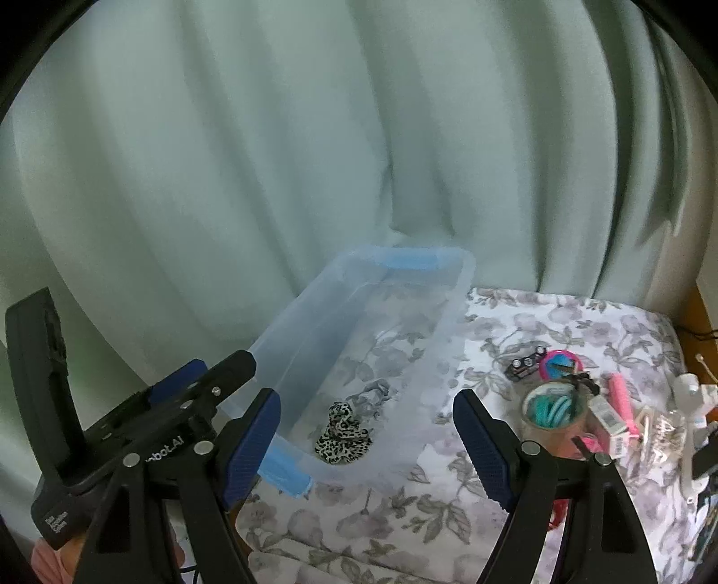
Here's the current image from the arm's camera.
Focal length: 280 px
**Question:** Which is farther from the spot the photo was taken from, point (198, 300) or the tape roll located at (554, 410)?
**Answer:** point (198, 300)

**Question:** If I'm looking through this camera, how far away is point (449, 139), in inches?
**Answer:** approx. 11.8 in

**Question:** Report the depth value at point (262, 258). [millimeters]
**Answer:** approx. 395 mm

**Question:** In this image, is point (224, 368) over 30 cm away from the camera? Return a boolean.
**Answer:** false

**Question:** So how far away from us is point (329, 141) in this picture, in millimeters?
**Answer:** approx. 355 mm

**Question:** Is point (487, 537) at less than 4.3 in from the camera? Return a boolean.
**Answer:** false

